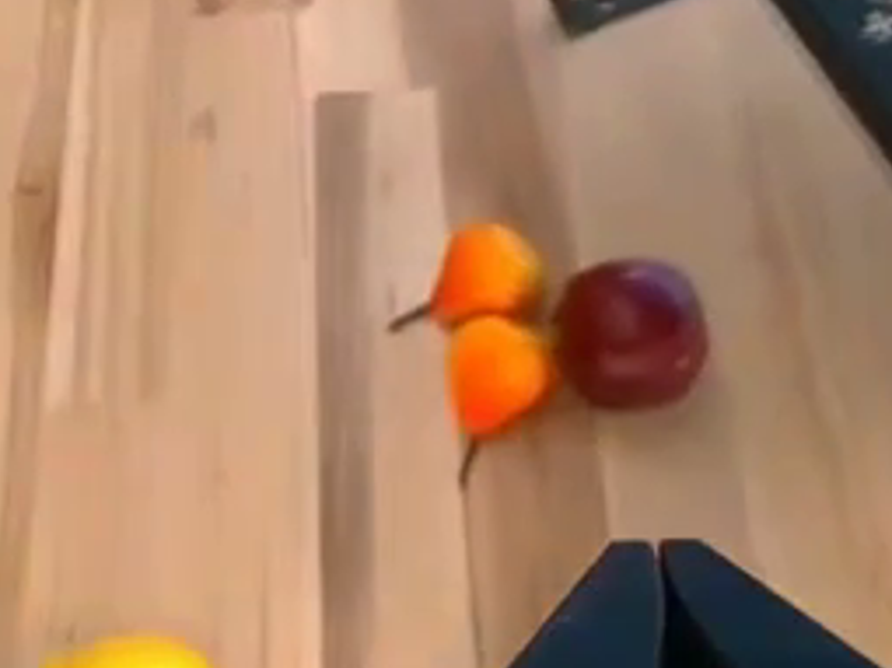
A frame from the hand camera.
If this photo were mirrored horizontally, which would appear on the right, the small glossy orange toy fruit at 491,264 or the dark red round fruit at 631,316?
the small glossy orange toy fruit

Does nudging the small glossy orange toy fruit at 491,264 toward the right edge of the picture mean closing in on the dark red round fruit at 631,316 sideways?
yes

